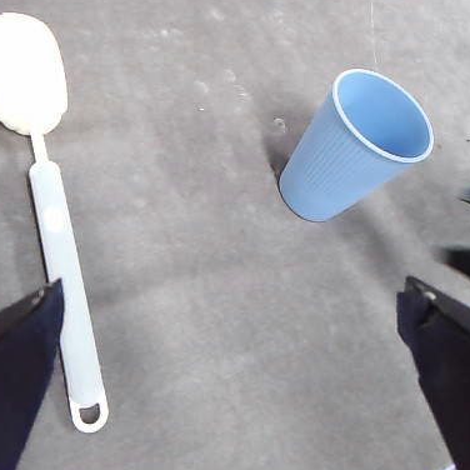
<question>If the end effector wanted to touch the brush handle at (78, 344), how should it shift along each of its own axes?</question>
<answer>88 millimetres left, 127 millimetres down, 156 millimetres forward</answer>
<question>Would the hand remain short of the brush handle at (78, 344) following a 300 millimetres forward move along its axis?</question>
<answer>No</answer>
